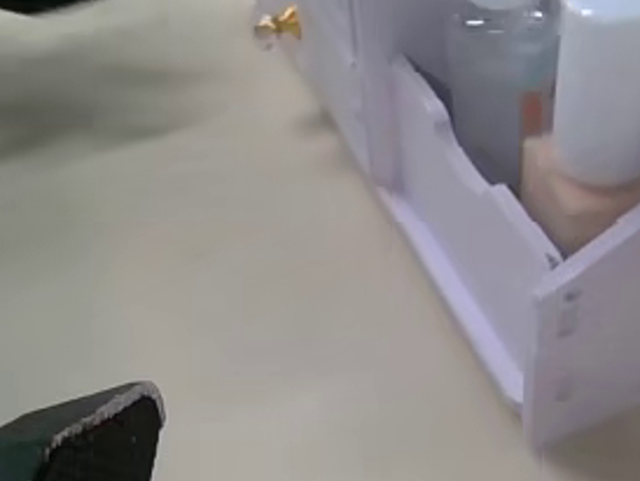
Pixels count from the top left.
The point at (122, 461) — depth?
1) 175 mm
2) 342 mm
3) 89 mm
3
Checking: how far is the point at (573, 444) from my camera right now?
1) 256 mm
2) 388 mm
3) 111 mm
4) 169 mm
1
Measure how far the point at (638, 276) and the point at (458, 101) are from each other.
1) 12 mm
2) 43 mm
3) 23 mm
4) 81 mm
4
